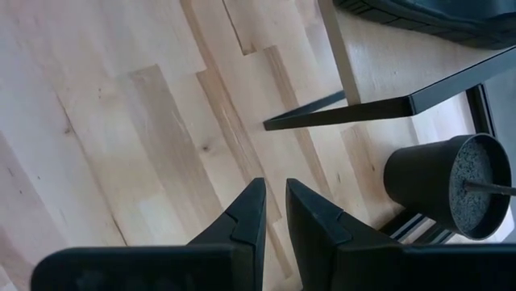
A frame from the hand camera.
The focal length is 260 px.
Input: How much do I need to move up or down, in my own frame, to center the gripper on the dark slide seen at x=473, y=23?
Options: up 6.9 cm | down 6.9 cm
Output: up 6.9 cm
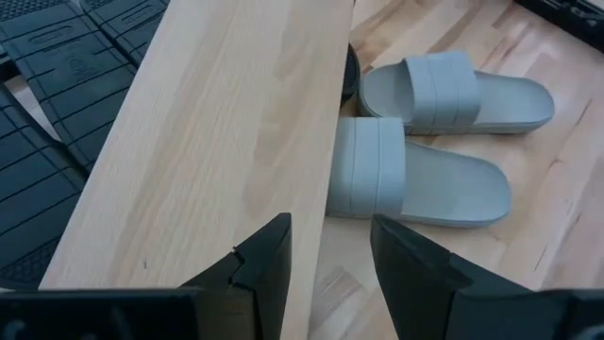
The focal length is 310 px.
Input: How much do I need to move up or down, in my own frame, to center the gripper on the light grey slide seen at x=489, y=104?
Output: up 0.9 cm
